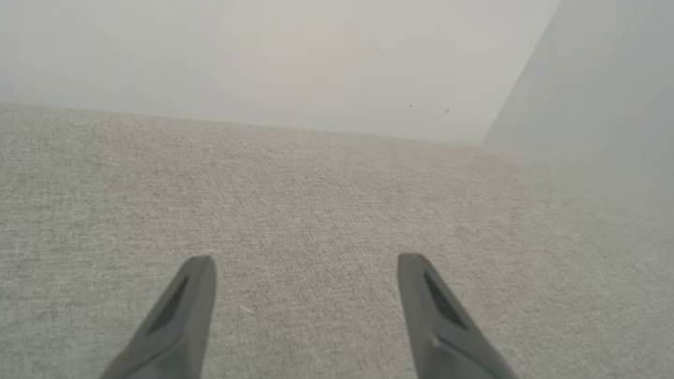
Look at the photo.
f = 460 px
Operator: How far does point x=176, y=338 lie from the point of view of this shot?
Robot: Looks like 0.076 m.
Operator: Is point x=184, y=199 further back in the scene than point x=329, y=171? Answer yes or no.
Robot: no
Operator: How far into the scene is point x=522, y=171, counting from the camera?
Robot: Estimated at 0.318 m.
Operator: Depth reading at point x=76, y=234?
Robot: Around 0.168 m.
